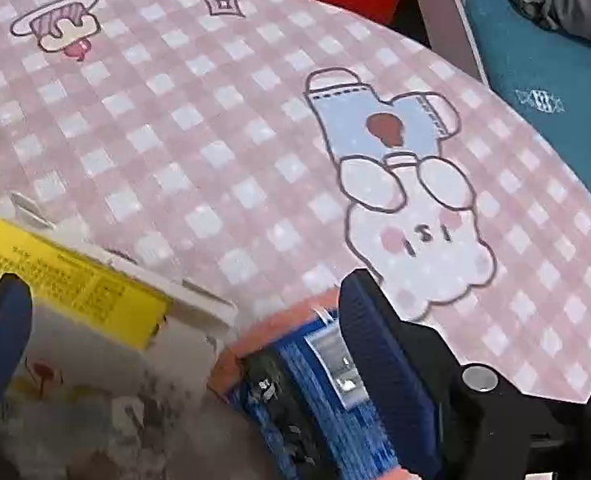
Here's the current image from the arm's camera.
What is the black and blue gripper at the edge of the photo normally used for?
It is used for grasping and picking up objects.
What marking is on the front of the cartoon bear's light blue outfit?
A reddish-brown round shape
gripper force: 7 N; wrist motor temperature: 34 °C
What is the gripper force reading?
The gripper force reading is 7 N.
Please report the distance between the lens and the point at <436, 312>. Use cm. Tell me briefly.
21.3 centimetres.
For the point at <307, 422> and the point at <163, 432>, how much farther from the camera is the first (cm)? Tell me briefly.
3.5 centimetres more distance.
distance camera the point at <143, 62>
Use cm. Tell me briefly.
It's roughly 23.4 centimetres from the lens.
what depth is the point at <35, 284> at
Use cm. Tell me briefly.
Close to 13.5 centimetres.
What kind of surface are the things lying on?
A tabletop with a cartoon-printed checked covering
